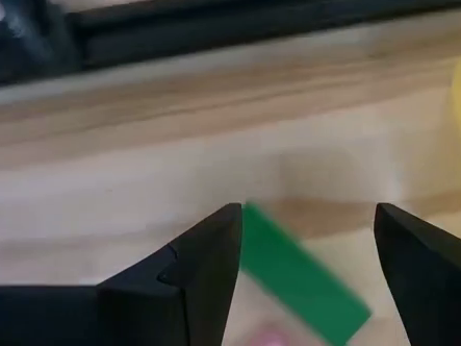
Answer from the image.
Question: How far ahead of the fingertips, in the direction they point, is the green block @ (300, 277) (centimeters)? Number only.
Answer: 3.7

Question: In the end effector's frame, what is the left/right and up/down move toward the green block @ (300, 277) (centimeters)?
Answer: left: 0.1; down: 5.3

